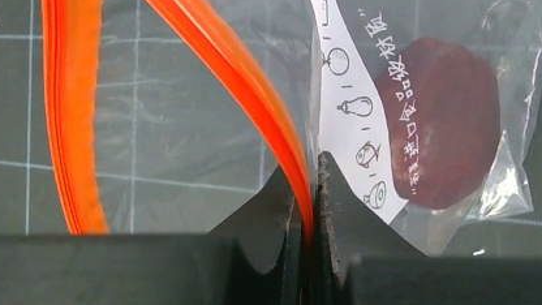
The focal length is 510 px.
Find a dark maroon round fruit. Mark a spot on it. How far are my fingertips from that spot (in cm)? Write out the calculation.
Where the fingertips would meet: at (307, 161), depth: about 14.9 cm
Dark maroon round fruit: at (455, 140), depth: about 32.3 cm
Forward = object depth - fingertip depth = 32.3 - 14.9 = 17.4 cm
Right of the fingertips: about 9.0 cm
Down from the fingertips: about 0.8 cm
Distance = sqrt(forward^2 + right^2 + down^2) = sqrt(17.4^2 + 9.0^2 + 0.8^2) = 19.6 cm
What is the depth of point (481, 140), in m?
0.32
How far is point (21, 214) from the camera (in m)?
0.43
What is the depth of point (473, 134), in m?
0.32
